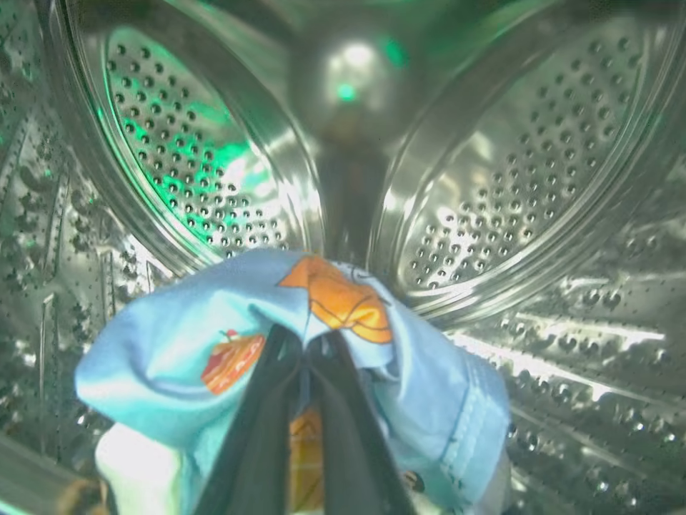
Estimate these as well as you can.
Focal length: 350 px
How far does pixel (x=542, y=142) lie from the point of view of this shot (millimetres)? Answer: 288 mm.
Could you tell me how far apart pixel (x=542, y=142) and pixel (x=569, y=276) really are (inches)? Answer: 4.4 in.
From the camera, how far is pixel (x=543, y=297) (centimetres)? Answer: 31.3 cm.
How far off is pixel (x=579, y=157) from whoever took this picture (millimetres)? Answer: 287 mm.
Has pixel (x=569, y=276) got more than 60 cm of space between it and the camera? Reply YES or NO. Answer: NO.
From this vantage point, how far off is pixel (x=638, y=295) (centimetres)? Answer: 25.6 cm.
